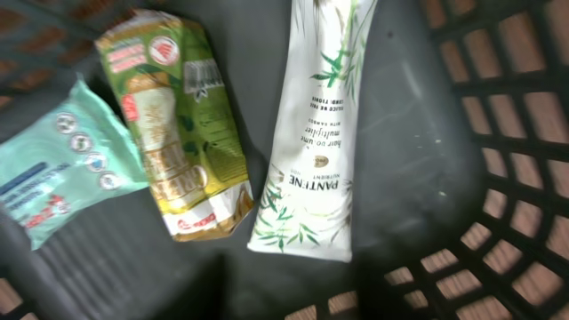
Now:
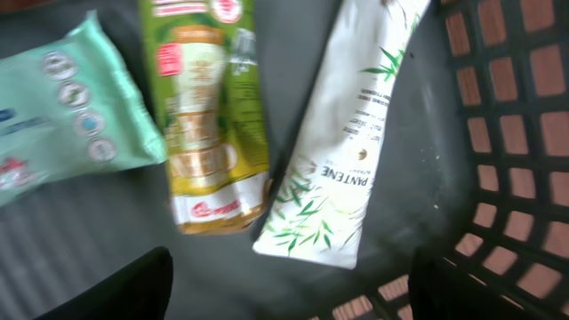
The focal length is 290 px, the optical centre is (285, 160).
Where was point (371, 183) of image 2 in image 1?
[345, 184]
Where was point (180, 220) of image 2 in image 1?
[173, 232]
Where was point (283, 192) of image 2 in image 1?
[263, 199]
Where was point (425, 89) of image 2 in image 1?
[412, 68]
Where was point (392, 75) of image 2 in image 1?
[336, 78]
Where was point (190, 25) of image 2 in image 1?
[137, 75]
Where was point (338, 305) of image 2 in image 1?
[333, 295]
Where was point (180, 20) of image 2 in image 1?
[129, 73]
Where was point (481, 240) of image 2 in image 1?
[488, 232]
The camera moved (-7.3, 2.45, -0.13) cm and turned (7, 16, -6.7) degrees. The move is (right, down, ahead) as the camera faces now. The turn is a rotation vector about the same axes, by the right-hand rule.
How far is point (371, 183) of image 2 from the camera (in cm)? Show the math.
Same point in image 1: (345, 184)
Lens distortion: small
Corrected for the turn = (345, 184) rotated by (-7, -16, 6.7) degrees = (258, 222)
Parallax in x = 258 − 371 = -113 px
Pixels from centre = 258 − 285 = -27 px
Depth = (focal length × move right − pixels from centre × move ahead) ÷ parallax = (290 × (-7.3) − (-27) × (-0.13)) ÷ (-113) = (-2117 − 3.51) ÷ (-113) = -2120.51 ÷ (-113) = 18.8 cm
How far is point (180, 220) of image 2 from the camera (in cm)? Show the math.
Same point in image 1: (173, 232)
Lens distortion: small
Corrected for the turn = (173, 232) rotated by (-7, -16, 6.7) degrees = (46, 266)
Parallax in x = 46 − 180 = -134 px
Pixels from centre = 46 − 285 = -239 px
Depth = (focal length × move right − pixels from centre × move ahead) ÷ parallax = (290 × (-7.3) − (-239) × (-0.13)) ÷ (-134) = (-2117 − 31.07) ÷ (-134) = -2148.07 ÷ (-134) = 16.0 cm
